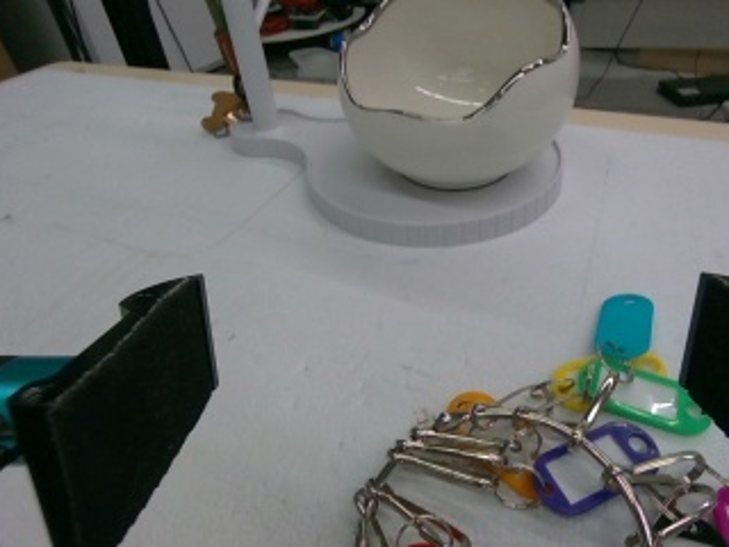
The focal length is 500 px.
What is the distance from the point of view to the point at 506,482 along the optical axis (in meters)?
0.166

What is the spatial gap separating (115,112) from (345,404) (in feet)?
1.383

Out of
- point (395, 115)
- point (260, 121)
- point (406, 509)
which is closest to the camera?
point (406, 509)

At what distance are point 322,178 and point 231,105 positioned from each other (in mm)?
149

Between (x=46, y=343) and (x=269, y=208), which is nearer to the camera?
(x=46, y=343)

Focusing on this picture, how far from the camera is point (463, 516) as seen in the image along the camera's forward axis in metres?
0.162

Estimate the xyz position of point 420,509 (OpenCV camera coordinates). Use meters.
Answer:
(0.018, 0.077, 0.160)

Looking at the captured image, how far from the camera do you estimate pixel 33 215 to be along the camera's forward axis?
350 millimetres

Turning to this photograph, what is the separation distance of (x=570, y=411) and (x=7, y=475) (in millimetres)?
219

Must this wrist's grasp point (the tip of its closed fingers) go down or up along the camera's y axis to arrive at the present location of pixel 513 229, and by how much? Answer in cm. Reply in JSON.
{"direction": "up", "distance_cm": 3.2}

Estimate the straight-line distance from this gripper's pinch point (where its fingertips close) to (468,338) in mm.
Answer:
117

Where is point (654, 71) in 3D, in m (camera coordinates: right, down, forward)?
(1.265, -0.880, 2.070)

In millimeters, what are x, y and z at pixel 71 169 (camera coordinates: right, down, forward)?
(-228, -81, 399)

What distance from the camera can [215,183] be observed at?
0.358m

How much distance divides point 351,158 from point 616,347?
0.208 metres

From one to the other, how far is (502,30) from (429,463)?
248 mm

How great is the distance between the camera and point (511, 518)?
16.0 centimetres

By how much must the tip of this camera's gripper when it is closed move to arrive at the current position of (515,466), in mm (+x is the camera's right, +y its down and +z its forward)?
(35, 58, 50)

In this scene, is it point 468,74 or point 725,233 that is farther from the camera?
point 468,74

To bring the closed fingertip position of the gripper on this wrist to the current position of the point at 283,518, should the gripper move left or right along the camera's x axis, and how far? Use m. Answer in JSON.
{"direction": "left", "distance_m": 0.043}

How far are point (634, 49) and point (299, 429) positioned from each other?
7.919 ft

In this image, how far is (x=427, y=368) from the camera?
212mm

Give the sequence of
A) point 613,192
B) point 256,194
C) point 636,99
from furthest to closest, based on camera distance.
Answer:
point 636,99 → point 256,194 → point 613,192

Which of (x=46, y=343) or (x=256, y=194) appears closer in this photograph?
(x=46, y=343)

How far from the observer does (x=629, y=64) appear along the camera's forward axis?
2.107m

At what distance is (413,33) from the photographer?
310mm

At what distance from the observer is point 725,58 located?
73.26 inches
